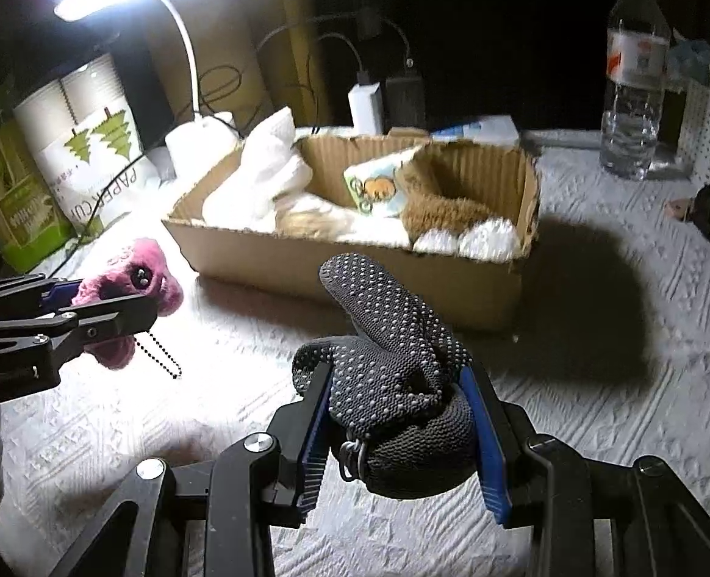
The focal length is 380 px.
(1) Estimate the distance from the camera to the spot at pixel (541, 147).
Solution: 0.368 meters
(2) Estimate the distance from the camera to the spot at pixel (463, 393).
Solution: 0.102 meters
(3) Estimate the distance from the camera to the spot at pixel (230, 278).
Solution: 0.286 meters
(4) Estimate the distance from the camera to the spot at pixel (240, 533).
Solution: 0.053 meters
